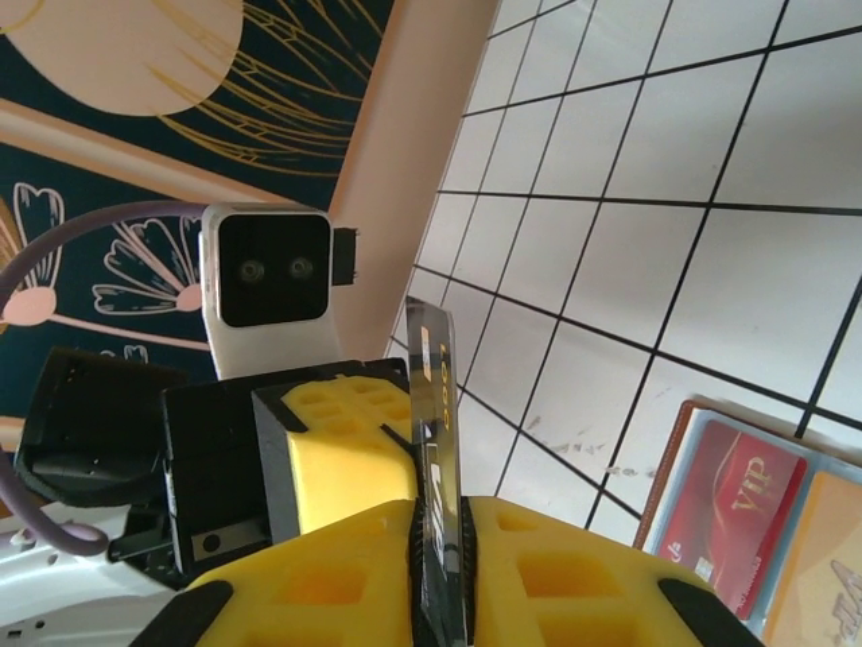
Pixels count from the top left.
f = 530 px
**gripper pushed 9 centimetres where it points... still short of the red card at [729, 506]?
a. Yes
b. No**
a.

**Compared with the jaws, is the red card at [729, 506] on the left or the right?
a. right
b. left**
a.

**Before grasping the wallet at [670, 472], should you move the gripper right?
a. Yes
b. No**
a.

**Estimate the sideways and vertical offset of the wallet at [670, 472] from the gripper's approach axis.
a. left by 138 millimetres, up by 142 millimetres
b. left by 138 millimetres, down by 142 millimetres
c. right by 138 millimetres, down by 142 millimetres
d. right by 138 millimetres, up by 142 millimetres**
c.

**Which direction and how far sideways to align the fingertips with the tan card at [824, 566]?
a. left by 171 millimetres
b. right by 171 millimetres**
b.

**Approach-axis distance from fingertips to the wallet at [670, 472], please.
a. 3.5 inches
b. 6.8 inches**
b.

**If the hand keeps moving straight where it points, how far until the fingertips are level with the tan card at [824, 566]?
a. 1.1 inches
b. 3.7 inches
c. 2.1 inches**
b.

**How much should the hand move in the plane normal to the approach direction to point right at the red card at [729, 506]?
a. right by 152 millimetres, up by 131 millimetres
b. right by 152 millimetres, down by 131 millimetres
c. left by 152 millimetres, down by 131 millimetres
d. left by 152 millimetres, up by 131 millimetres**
b.

